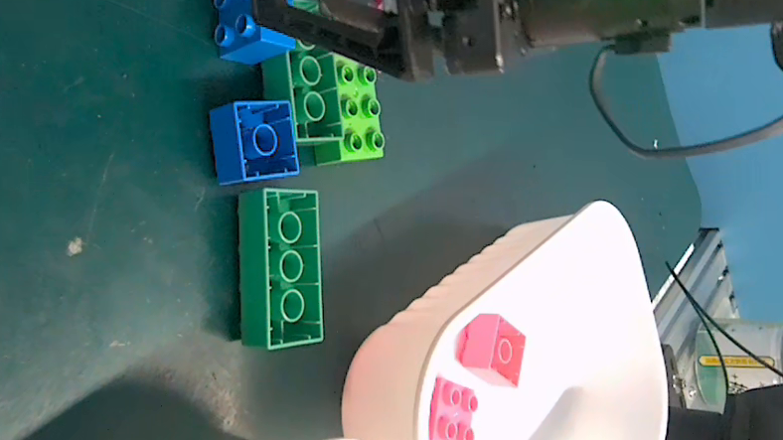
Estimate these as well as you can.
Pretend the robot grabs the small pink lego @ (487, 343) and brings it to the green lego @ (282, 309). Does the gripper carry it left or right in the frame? left
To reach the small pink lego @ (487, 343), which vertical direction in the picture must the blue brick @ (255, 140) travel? down
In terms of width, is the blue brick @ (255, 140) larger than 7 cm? nope
